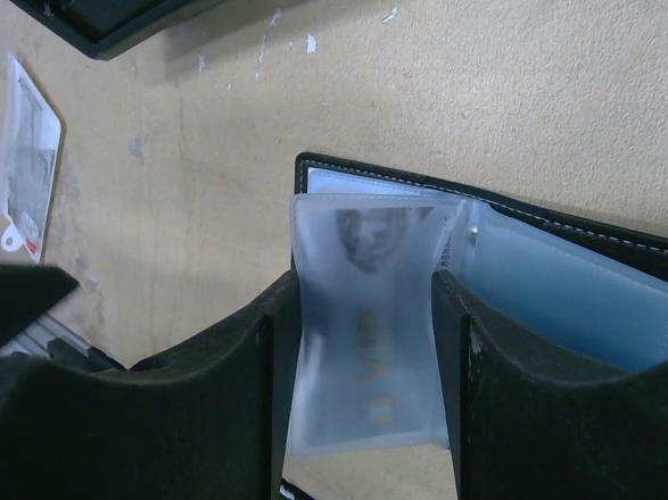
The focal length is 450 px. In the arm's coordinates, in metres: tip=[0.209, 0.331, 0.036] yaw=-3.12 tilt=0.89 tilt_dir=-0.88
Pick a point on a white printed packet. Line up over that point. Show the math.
White printed packet: pixel (31, 133)
Where the gripper would land: (368, 280)
Error right in the image: about -0.331 m
Error up in the image: about 0.047 m
Image right, in the arm's axes = (cos(yaw), sin(yaw)) = (cos(-3.12), sin(-3.12)) = (-1.000, -0.022)
Image up, in the arm's axes = (-sin(yaw), cos(yaw)) = (0.022, -1.000)
Move = error right * image right + error up * image up = -0.331 * (-1.000, -0.022) + 0.047 * (0.022, -1.000) = (0.332, -0.040) m
New position = tip + move = (0.209, 0.331) + (0.332, -0.040) = (0.541, 0.291) m
Distance to move = sqrt(0.332^2 + (-0.040)^2) = 0.334 m
Lined up already (within 0.02 m)? 0.334 >= 0.02, so no
